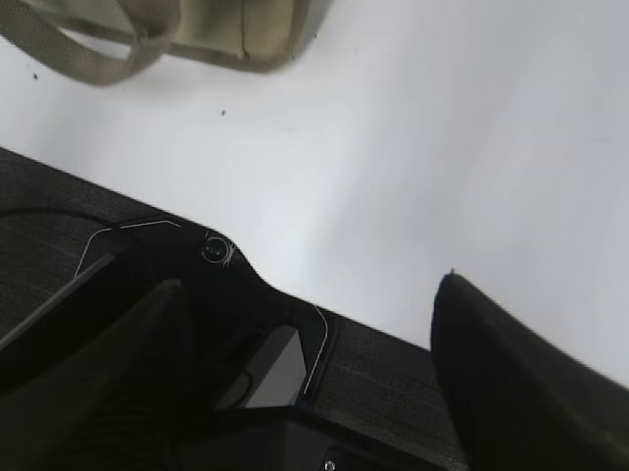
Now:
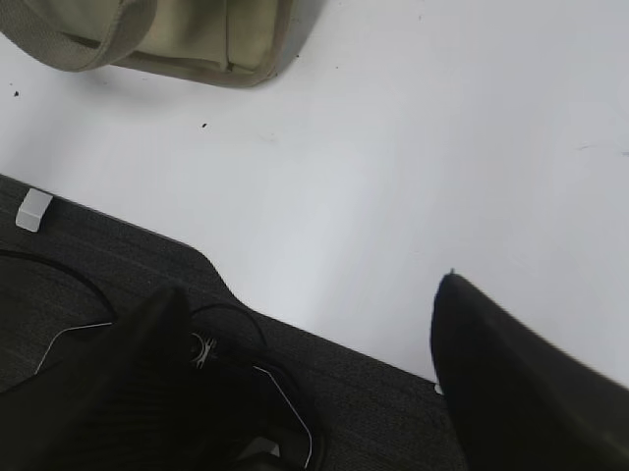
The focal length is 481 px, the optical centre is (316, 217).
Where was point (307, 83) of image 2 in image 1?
[323, 68]
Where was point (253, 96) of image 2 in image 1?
[270, 82]
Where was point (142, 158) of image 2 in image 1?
[169, 145]
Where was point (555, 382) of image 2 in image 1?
on the gripper
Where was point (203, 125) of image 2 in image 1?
[223, 111]
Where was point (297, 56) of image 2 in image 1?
[315, 36]
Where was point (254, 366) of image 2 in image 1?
hidden
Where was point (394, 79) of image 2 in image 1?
[411, 65]
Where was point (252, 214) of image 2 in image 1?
[272, 203]
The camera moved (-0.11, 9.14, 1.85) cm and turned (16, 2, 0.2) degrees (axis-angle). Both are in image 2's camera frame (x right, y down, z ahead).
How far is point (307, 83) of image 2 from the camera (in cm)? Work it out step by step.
Match in image 1: (323, 68)
Lens distortion: small
With the camera's turn undone = (323, 68) rotated by (-16, -2, -0.2) degrees = (306, 207)
Shift in y = 207 − 83 = 124 px
Pixels from centre = 207 − 217 = -10 px
Depth = (focal length × move down − pixels from centre × move ahead) ÷ shift = (481 × 9.14 − (-10) × 1.85) ÷ 124 = (4396.34 − (-18.5)) ÷ 124 = 4414.84 ÷ 124 = 35.6 cm
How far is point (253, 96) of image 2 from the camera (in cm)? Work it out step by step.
Match in image 1: (270, 82)
Lens distortion: small
With the camera's turn undone = (270, 82) rotated by (-16, -2, -0.2) degrees = (255, 220)
Shift in y = 220 − 96 = 124 px
Pixels from centre = 220 − 217 = 3 px
Depth = (focal length × move down − pixels from centre × move ahead) ÷ shift = (481 × 9.14 − 3 × 1.85) ÷ 124 = (4396.34 − 5.55) ÷ 124 = 4390.79 ÷ 124 = 35.4 cm
